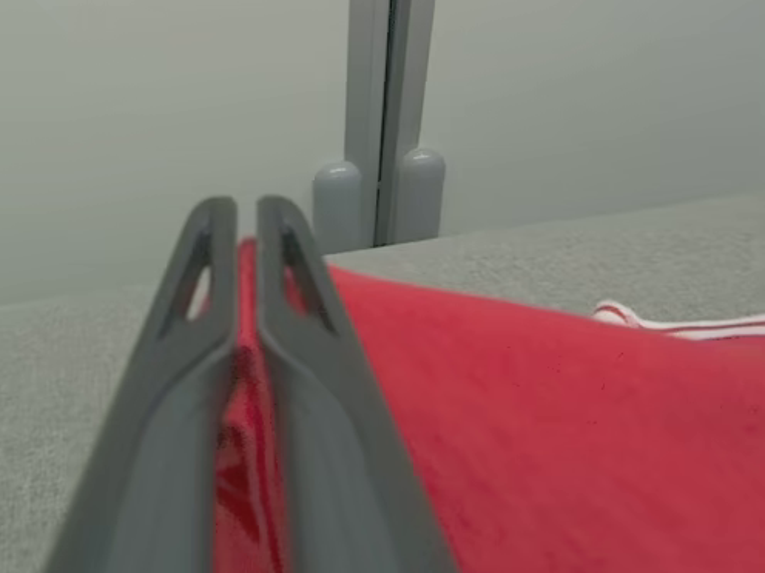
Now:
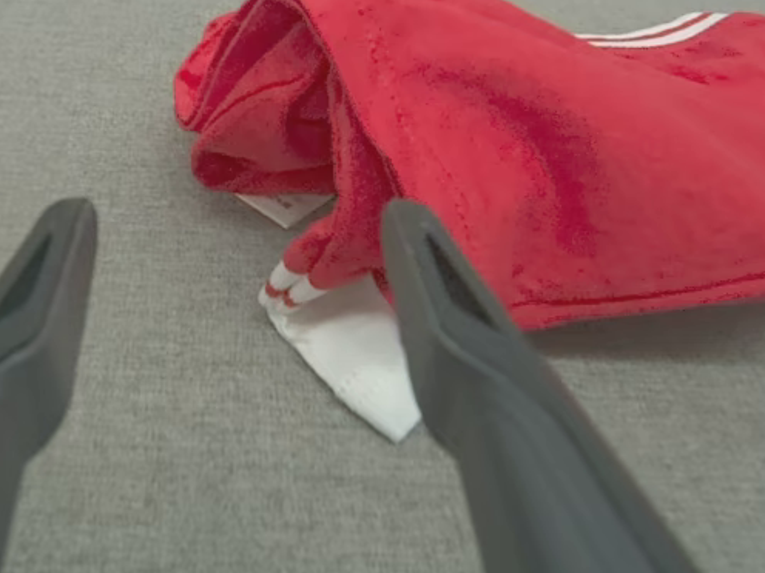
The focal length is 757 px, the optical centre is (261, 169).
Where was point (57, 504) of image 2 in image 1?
out of view
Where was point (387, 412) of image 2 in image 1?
out of view
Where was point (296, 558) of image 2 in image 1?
out of view
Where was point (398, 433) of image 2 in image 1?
out of view
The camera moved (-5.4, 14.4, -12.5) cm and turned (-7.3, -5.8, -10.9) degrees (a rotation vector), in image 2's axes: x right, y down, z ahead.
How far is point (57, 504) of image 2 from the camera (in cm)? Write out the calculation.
Match in image 1: out of view, so can't triangulate
Estimated depth ≈ 15.7 cm
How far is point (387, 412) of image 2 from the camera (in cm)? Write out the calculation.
Match in image 1: out of view, so can't triangulate
Estimated depth ≈ 17.5 cm
